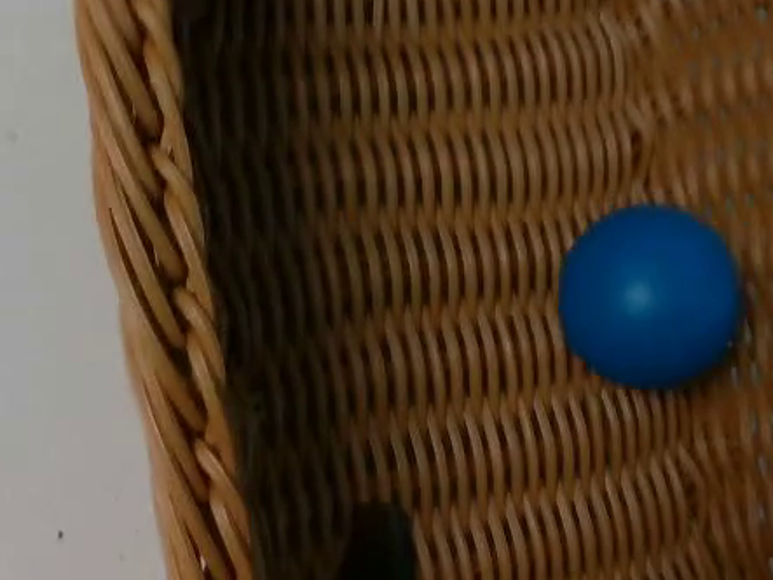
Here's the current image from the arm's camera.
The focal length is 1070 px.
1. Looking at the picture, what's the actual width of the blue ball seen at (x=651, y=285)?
42 millimeters
